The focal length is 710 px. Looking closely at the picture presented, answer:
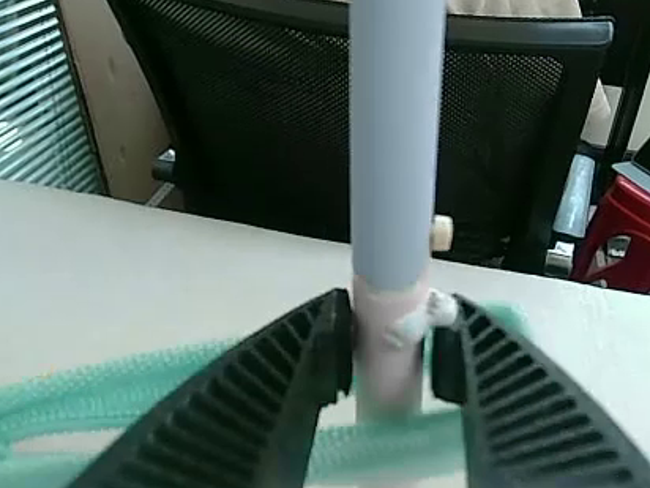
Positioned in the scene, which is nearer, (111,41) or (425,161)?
(425,161)

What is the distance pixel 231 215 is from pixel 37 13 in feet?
1.89

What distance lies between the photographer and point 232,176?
79.6 centimetres

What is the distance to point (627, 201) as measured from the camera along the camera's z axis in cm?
131.6

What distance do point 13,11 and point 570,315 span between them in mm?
994

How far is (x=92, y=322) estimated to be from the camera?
0.47m

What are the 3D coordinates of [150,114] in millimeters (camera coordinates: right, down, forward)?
(-340, -254, 1421)

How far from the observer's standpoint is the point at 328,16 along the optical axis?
53.2 cm

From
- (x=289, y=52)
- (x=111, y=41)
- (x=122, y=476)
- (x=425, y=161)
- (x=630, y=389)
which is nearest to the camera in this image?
(x=122, y=476)

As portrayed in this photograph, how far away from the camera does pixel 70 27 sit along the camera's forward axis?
1.19 m

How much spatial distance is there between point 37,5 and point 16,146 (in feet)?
0.74

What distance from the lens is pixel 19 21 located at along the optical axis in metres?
1.14

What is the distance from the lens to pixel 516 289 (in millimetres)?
521

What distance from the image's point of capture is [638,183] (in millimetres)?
1326

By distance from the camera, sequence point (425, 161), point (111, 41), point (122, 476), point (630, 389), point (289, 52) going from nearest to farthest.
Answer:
point (122, 476) → point (425, 161) → point (630, 389) → point (289, 52) → point (111, 41)

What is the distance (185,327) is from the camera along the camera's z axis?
1.553ft

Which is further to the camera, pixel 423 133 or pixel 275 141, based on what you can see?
pixel 275 141

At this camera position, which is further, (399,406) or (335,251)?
(335,251)

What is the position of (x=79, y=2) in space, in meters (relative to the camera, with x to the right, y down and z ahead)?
(-0.402, -0.398, 1.196)

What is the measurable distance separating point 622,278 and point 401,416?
1.42 m

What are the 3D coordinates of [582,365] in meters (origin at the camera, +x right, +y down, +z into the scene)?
(0.168, 0.080, 0.457)

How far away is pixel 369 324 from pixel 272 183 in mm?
627

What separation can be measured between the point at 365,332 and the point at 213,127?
63.9 centimetres
